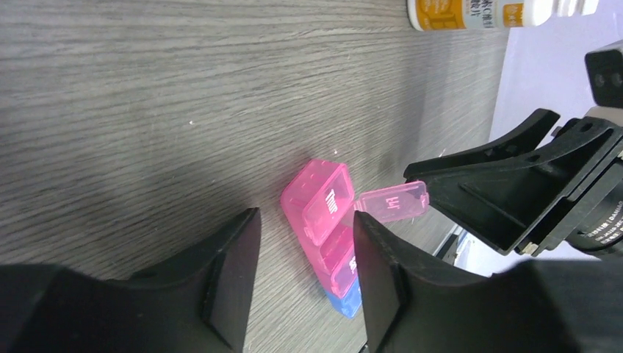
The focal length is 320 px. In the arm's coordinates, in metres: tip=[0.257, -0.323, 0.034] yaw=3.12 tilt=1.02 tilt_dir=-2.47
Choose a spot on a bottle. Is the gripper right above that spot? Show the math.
Bottle: at (436, 15)
Going straight down, the gripper lands at: (297, 214)
Gap right in the picture ~ 0.137 m
Gap up in the picture ~ 0.105 m
Picture right, in the arm's axes = (cos(yaw), sin(yaw)) = (cos(3.12), sin(3.12)) = (-1.000, 0.022)
Picture up, in the arm's axes = (-sin(yaw), cos(yaw)) = (-0.022, -1.000)
Move = gap right * picture right + gap up * picture up = 0.137 * (-1.000, 0.022) + 0.105 * (-0.022, -1.000) = (-0.139, -0.102) m
New position = tip + move = (0.257, -0.323) + (-0.139, -0.102) = (0.118, -0.425) m
Length of the move = sqrt((-0.139)**2 + (-0.102)**2) = 0.172 m
Lined up (within 0.02 m)? 0.172 >= 0.02, so no
